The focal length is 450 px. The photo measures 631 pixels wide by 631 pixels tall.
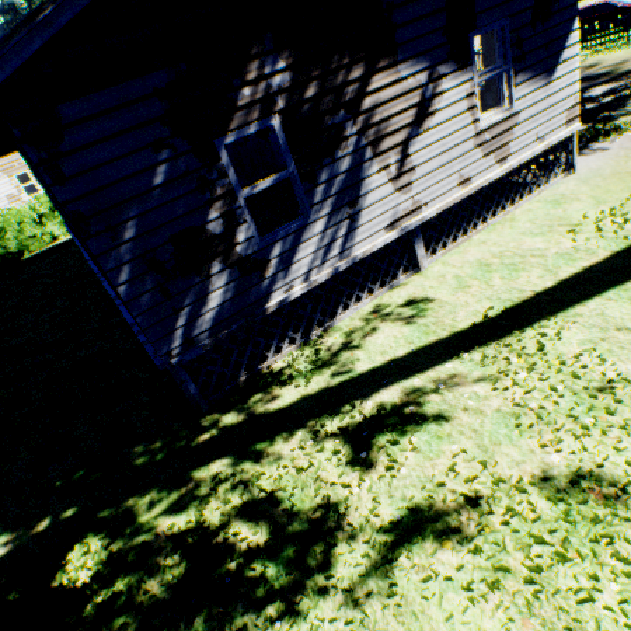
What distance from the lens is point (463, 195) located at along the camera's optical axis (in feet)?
29.0

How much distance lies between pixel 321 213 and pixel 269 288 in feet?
4.87

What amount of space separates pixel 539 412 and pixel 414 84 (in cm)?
572

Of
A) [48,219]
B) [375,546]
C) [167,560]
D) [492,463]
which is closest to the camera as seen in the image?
[375,546]

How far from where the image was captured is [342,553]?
14.2 ft

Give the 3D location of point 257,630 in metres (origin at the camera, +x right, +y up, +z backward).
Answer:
(-0.54, -2.95, -4.01)

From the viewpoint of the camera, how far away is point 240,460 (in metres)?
6.05

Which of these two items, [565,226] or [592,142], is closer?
[565,226]

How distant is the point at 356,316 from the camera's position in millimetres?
8314

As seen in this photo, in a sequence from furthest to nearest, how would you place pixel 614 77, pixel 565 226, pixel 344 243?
1. pixel 614 77
2. pixel 565 226
3. pixel 344 243

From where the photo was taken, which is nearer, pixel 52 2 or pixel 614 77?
pixel 52 2

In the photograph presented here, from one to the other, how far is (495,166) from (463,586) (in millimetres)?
8083

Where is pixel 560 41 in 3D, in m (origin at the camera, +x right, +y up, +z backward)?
(4.91, 5.44, -9.19)

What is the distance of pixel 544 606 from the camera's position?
338 cm

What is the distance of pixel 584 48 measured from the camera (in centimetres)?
2280

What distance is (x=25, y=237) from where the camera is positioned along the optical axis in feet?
81.1

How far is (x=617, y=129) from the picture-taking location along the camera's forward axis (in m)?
12.1

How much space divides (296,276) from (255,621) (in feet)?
16.3

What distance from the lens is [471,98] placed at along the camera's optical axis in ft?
27.7

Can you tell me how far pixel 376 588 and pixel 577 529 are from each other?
6.23 feet

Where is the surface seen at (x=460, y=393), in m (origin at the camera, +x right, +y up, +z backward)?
(1.91, -1.03, -5.74)

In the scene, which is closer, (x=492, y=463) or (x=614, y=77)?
(x=492, y=463)

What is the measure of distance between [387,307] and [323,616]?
5.32m
